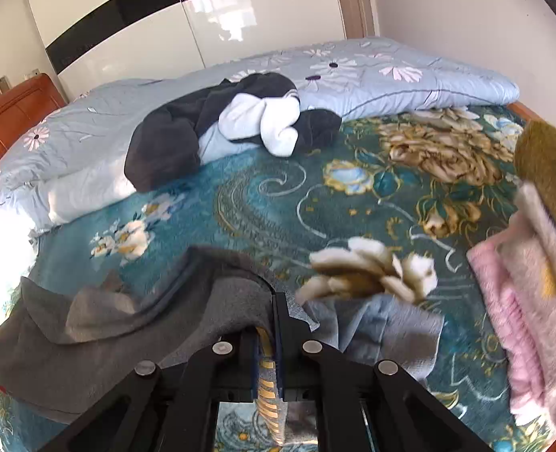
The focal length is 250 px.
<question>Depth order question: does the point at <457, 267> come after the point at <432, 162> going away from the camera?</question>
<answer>no</answer>
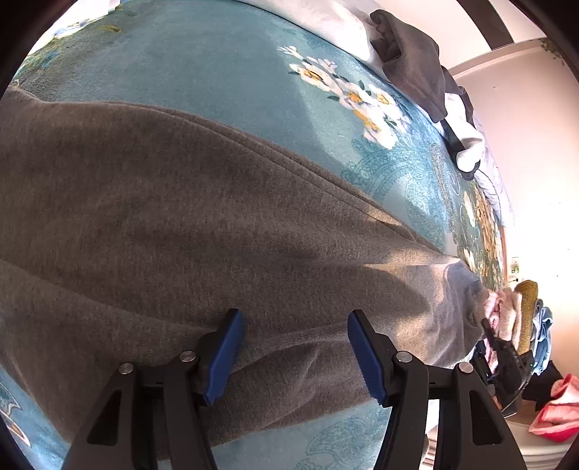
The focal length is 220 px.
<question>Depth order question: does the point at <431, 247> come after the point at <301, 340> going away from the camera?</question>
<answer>yes</answer>
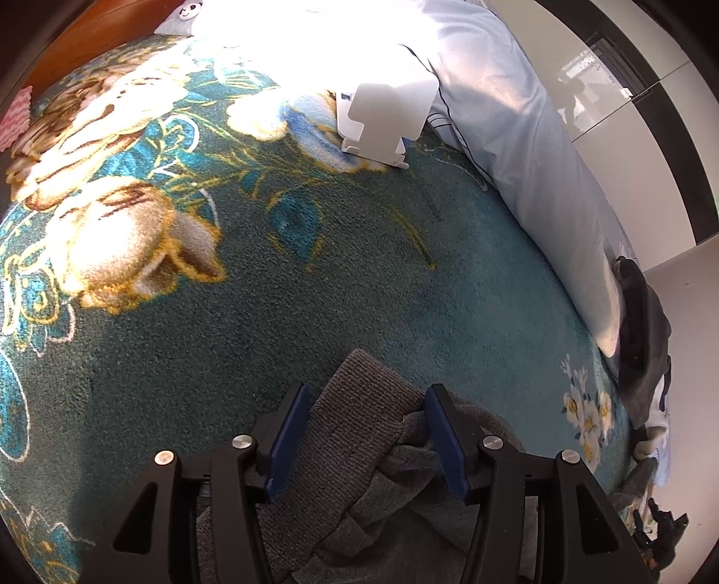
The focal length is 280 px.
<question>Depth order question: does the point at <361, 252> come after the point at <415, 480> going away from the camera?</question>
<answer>yes</answer>
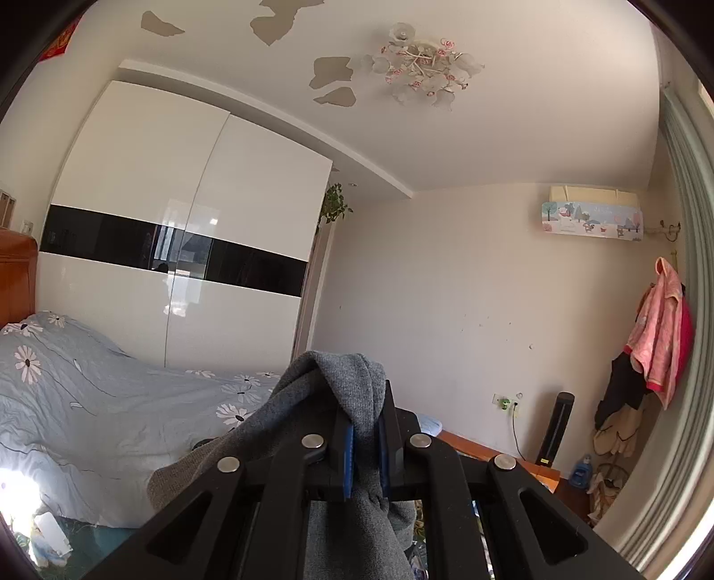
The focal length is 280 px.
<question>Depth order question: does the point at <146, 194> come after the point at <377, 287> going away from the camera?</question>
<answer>no</answer>
